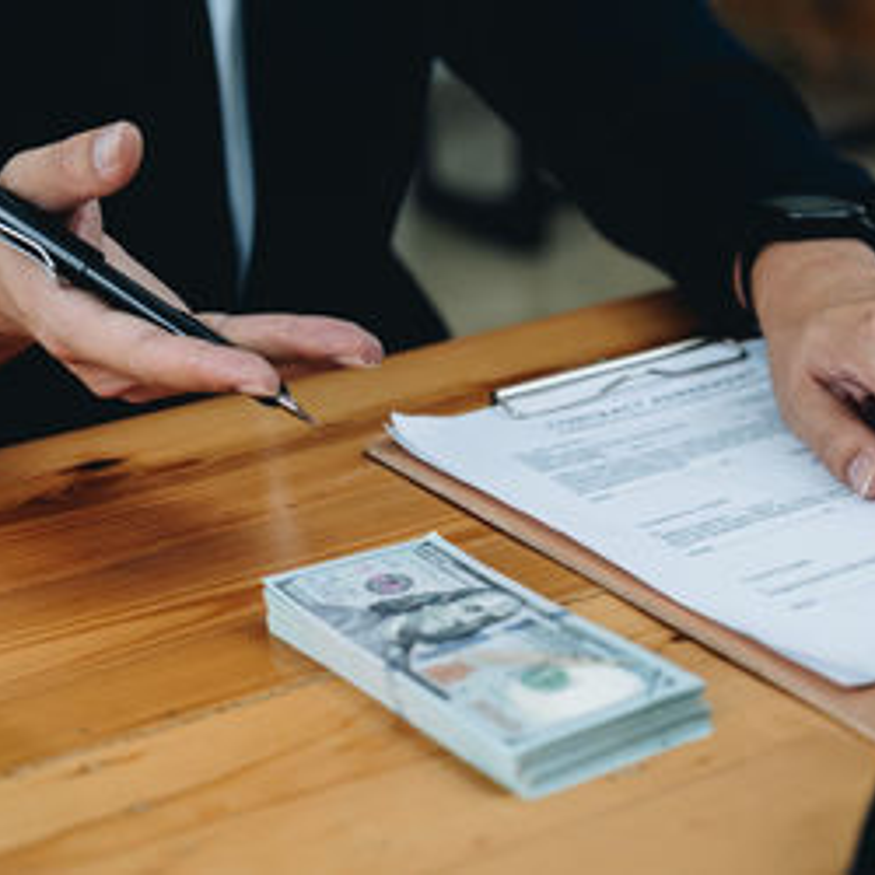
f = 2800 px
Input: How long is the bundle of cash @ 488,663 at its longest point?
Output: About 13 cm.
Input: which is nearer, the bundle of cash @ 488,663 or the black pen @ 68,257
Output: Going with the bundle of cash.
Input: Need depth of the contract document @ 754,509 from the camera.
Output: The contract document @ 754,509 sits about 92 cm away.
